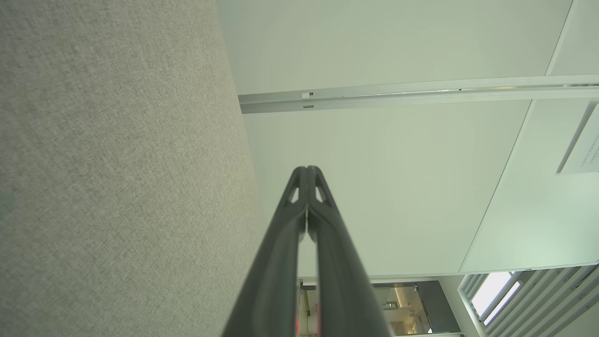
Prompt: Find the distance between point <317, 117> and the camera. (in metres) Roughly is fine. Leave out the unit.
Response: 0.78

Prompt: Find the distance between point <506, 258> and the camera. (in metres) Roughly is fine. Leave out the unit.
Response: 1.14

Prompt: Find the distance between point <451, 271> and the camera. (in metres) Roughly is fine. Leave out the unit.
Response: 1.19

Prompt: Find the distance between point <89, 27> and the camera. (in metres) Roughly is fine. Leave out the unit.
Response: 0.14

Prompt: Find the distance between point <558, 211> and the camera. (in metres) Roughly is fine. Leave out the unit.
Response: 0.99

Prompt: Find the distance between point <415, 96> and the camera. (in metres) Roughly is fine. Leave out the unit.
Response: 0.72

